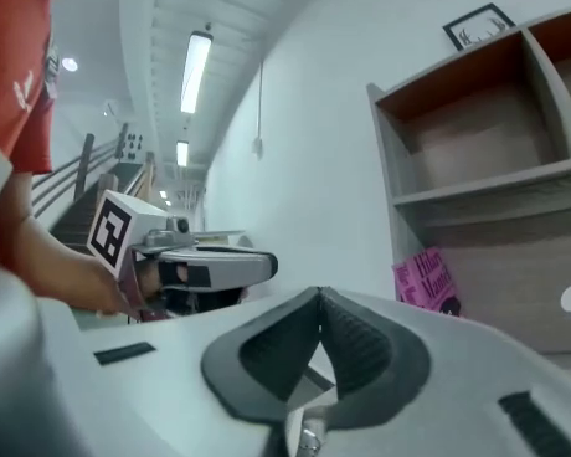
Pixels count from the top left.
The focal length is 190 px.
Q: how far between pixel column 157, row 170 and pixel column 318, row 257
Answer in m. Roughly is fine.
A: about 5.03 metres
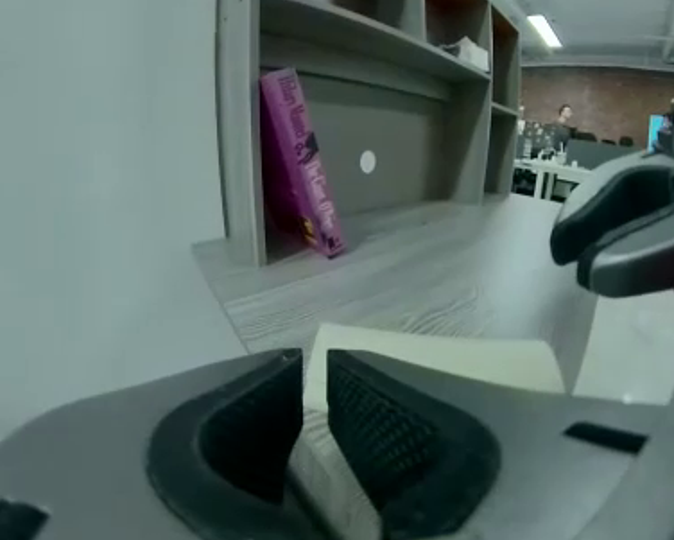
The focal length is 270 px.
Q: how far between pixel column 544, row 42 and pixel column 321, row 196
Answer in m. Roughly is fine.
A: about 5.47 metres
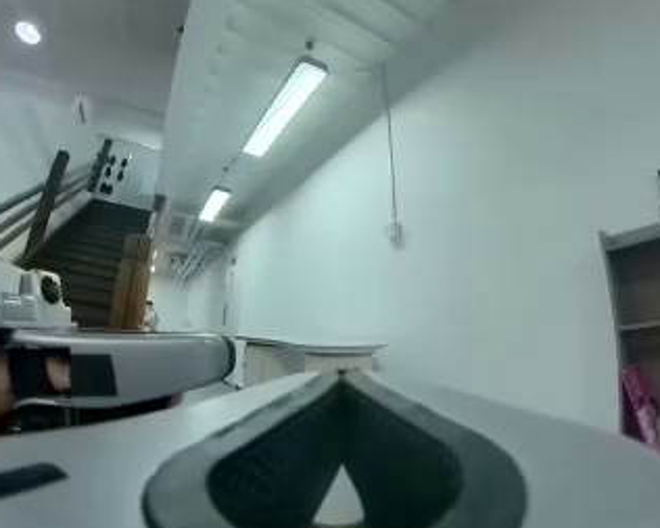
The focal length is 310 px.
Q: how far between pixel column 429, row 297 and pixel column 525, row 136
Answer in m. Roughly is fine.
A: about 0.81 metres
